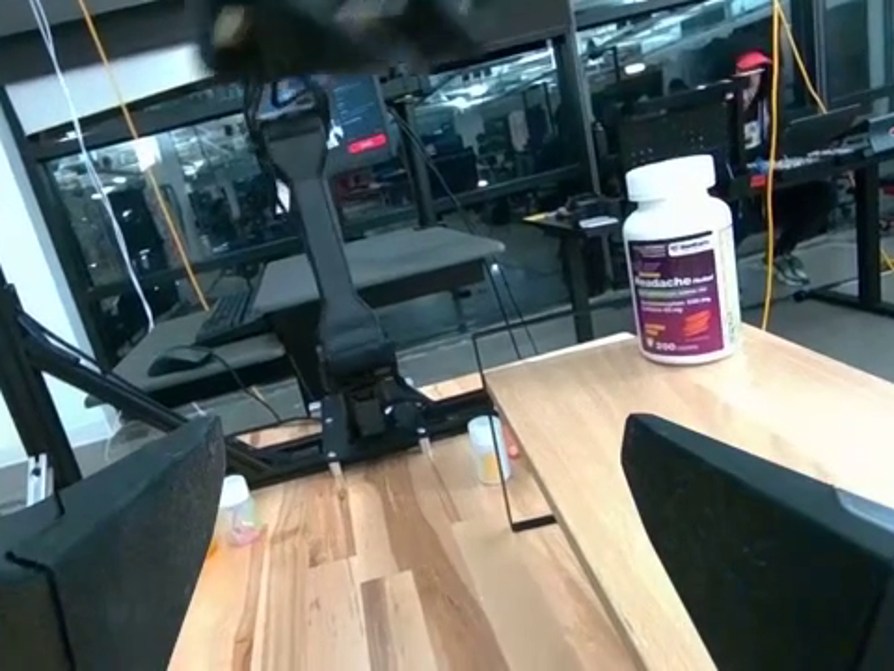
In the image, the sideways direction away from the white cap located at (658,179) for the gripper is left.
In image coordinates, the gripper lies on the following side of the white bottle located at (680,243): left.
